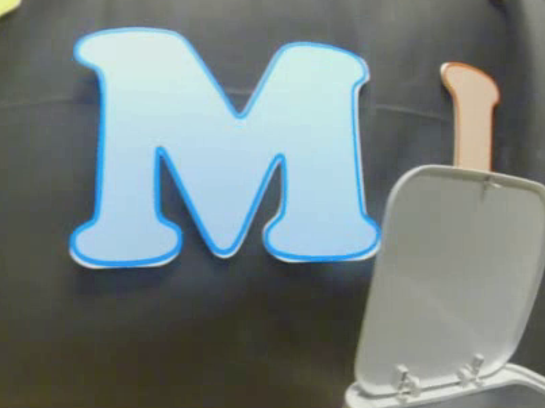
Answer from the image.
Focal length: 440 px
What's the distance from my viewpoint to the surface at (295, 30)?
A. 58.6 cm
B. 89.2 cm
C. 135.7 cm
A.
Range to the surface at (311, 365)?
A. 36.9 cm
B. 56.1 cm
B.
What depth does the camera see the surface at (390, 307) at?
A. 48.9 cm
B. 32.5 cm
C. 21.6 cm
B.
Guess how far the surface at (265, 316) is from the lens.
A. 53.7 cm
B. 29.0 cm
A.
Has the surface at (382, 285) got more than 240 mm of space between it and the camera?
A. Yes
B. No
A.
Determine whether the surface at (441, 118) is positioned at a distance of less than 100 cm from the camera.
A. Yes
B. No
A.
